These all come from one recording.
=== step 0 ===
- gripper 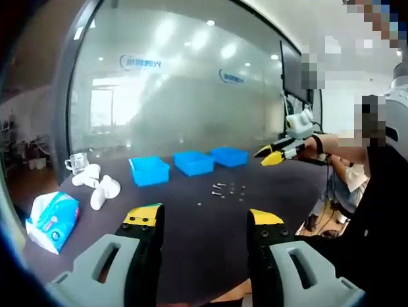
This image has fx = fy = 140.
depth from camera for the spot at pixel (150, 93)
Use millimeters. Roughly 659 millimeters.
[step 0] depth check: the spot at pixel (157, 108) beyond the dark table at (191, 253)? yep
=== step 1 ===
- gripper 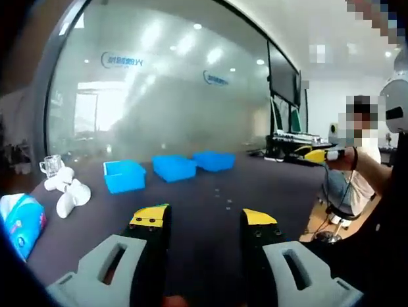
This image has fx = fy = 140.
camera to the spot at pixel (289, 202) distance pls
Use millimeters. 286 millimeters from the camera.
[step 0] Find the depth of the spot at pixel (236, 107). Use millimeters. Maybe 971 millimeters.
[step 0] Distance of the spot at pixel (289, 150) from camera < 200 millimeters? nope
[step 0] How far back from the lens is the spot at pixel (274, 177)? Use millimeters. 496 millimeters or so.
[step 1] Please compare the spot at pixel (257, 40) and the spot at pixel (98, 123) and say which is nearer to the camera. Should be the spot at pixel (98, 123).
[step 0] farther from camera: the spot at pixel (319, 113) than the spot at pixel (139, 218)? yep
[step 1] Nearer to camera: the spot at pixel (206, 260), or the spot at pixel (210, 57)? That would be the spot at pixel (206, 260).
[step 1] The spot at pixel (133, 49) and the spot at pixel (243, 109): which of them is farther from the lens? The spot at pixel (243, 109) lies farther out.
